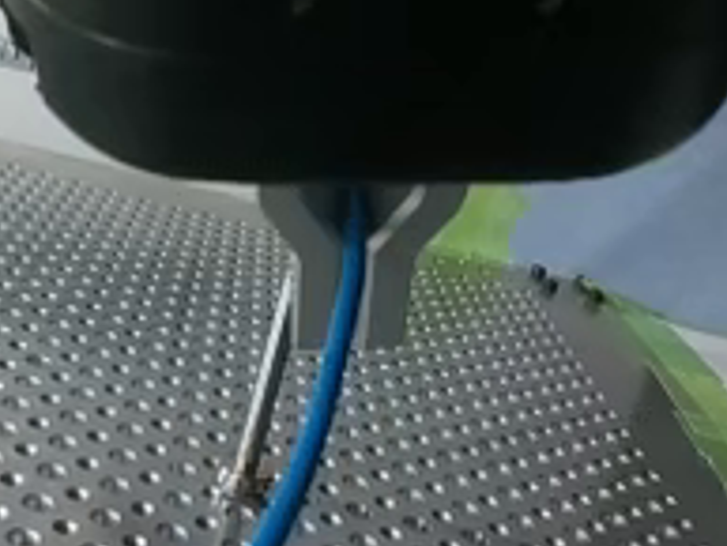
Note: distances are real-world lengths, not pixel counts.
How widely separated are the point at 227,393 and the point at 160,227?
0.210m

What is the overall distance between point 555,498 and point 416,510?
0.068 meters

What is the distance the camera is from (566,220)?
1.008 metres

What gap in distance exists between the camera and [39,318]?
458mm

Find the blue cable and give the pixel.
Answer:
(288, 476)

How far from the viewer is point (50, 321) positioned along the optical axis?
0.458 metres

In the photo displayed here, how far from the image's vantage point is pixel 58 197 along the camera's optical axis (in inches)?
24.87

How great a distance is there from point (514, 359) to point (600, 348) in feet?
0.268

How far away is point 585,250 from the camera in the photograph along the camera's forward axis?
0.981 m

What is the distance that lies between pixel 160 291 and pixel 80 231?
0.080m

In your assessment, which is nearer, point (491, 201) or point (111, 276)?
point (111, 276)

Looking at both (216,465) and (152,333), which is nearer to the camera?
(216,465)

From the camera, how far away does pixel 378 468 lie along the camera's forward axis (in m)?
0.413

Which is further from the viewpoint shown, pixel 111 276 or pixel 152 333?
pixel 111 276

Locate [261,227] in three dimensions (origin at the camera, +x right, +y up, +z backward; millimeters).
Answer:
(-61, 27, -689)

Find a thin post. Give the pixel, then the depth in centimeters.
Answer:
(265,412), 36.2 centimeters

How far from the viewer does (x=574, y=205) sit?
1.023m

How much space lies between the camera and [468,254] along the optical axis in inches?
30.34

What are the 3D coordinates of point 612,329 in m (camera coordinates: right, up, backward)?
(0.144, -0.033, -0.686)
